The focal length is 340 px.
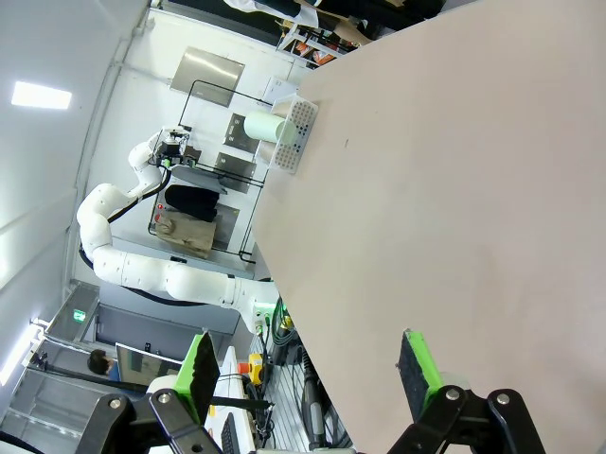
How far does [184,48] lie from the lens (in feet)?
11.492

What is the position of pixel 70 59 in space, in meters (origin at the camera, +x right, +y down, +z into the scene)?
(-2.049, -1.582, 2.216)

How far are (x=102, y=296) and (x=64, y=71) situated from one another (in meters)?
3.116

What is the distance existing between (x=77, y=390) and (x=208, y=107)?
135.61 inches

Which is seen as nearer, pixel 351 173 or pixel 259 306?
pixel 351 173

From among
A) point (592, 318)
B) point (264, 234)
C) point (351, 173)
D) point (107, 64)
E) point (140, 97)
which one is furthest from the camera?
point (140, 97)

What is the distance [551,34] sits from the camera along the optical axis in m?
0.236

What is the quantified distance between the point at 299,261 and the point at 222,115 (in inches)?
144.08

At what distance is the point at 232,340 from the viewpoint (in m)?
4.719

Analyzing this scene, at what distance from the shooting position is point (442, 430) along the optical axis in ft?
0.258

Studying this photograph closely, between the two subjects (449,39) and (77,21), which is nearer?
(449,39)

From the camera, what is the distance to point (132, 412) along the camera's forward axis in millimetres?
88

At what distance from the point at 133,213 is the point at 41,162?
64.05 inches

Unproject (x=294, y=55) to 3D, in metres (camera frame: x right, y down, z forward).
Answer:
(-0.099, -1.905, 3.216)

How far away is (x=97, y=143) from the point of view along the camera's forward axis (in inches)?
141.21

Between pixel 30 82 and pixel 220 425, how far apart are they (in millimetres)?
2628

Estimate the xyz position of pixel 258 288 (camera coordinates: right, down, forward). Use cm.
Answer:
(-15.3, 16.1, 112.5)

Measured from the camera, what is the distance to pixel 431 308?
335mm

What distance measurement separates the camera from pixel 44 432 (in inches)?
78.30

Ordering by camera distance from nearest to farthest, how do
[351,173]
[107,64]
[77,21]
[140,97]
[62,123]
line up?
1. [351,173]
2. [77,21]
3. [62,123]
4. [107,64]
5. [140,97]

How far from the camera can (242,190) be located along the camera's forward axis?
4238 mm

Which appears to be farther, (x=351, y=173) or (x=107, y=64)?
(x=107, y=64)

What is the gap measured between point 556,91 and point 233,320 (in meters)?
4.934
